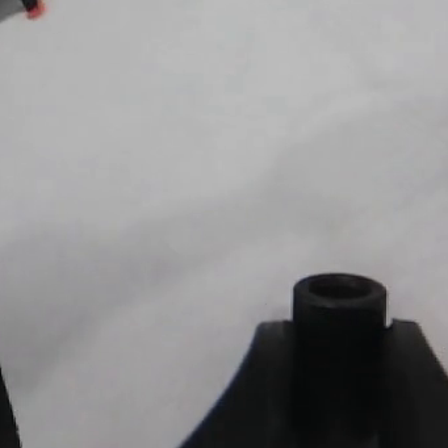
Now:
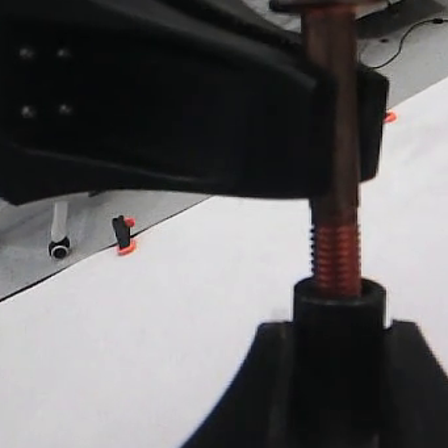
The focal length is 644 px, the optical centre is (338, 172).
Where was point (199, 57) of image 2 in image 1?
moved
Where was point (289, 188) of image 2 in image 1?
moved
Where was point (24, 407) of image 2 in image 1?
out of view
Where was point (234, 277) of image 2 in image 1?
[159, 24]
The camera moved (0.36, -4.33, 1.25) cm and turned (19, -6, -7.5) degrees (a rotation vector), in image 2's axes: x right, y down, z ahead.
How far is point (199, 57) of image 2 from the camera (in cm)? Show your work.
Same point in image 1: it moved, so can't triangulate
Estimated depth ≈ 10.8 cm
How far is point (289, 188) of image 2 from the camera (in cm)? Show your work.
Same point in image 1: it moved, so can't triangulate
Estimated depth ≈ 10.8 cm
